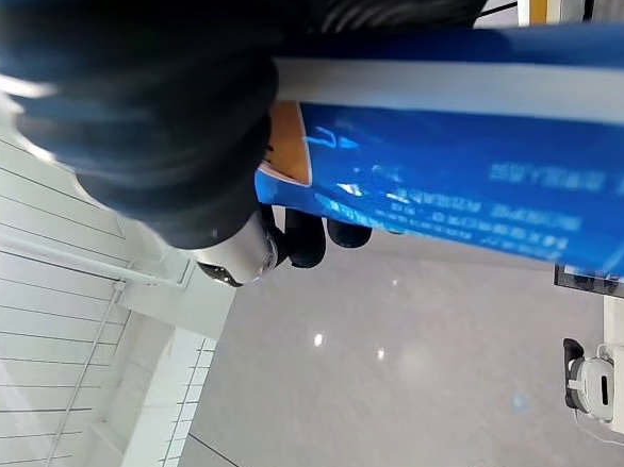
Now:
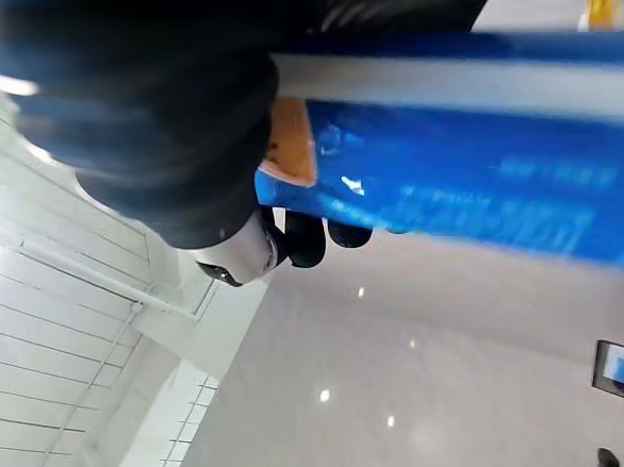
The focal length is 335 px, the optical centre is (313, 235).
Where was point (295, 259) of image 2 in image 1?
on the gripper
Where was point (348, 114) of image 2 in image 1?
on the gripper
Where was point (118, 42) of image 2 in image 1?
on the gripper
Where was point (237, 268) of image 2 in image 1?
on the gripper
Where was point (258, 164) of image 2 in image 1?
on the gripper
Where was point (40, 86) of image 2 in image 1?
on the gripper
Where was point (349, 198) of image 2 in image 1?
on the gripper
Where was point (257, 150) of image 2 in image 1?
on the gripper
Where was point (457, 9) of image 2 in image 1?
on the gripper
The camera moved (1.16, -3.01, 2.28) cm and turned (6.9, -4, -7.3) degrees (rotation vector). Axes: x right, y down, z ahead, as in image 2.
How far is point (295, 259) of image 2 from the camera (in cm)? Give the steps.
In image 1: it moves with the camera, so can't triangulate
Depth: about 15.1 cm
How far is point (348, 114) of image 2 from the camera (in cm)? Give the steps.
In image 1: it moves with the camera, so can't triangulate
Depth: about 7.8 cm
